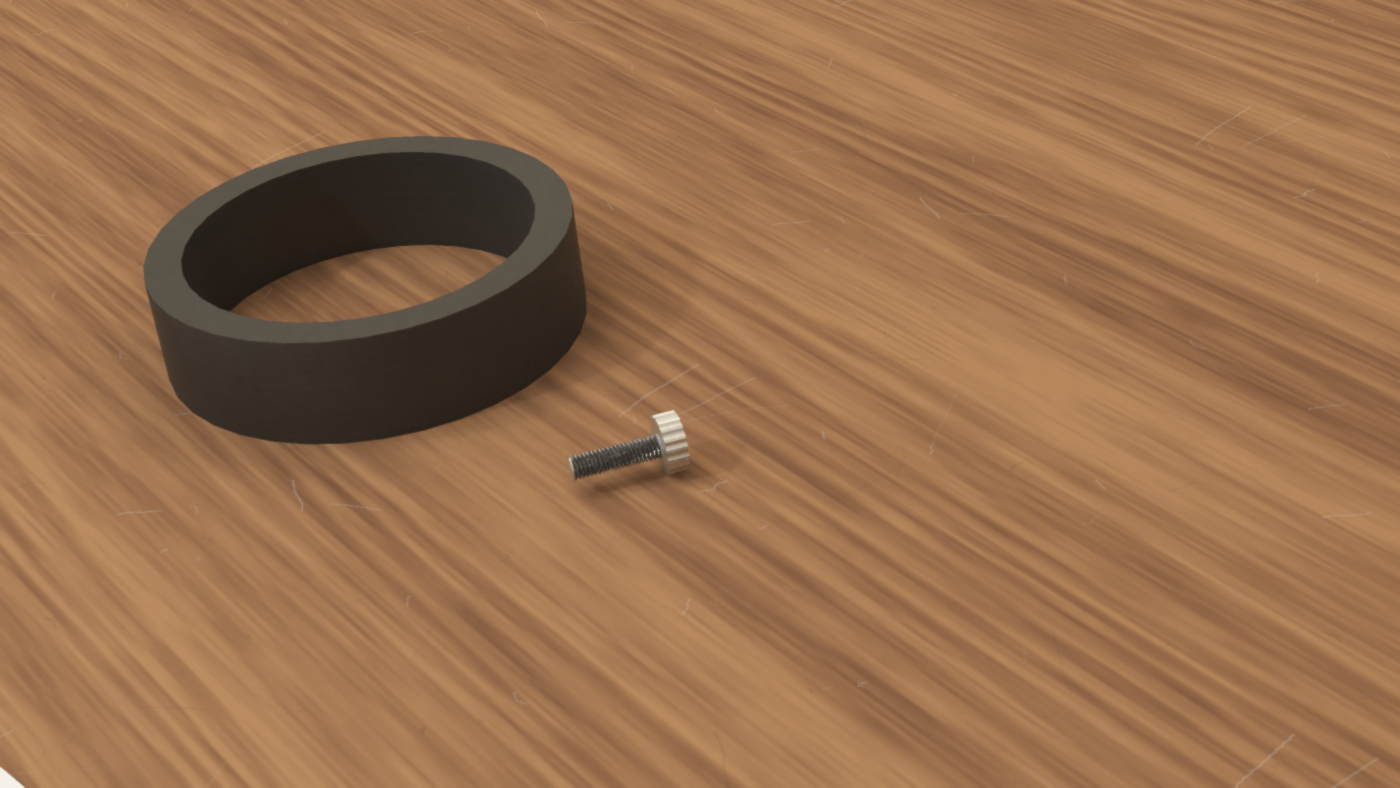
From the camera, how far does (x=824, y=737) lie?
1.343ft

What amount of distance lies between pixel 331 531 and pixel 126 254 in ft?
0.460

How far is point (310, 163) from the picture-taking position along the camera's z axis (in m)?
0.561

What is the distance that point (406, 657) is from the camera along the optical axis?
0.440m

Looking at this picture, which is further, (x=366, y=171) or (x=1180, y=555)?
(x=366, y=171)

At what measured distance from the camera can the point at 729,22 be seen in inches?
26.19

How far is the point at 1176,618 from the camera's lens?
1.398ft

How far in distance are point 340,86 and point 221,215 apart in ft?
0.382

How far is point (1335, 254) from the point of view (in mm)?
526

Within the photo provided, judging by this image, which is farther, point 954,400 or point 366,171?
point 366,171

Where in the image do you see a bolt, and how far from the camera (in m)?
(639, 451), 0.476 m

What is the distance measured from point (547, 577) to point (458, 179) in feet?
0.444

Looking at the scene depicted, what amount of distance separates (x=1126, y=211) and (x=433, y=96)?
0.192 metres

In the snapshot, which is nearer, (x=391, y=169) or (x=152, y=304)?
(x=152, y=304)

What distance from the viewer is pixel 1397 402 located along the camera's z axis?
1.561 ft

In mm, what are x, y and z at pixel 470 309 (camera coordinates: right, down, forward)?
(-46, -17, 497)

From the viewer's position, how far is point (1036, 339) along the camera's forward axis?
50.9cm

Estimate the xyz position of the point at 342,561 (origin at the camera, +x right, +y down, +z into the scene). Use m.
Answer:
(-0.067, 0.032, 0.468)
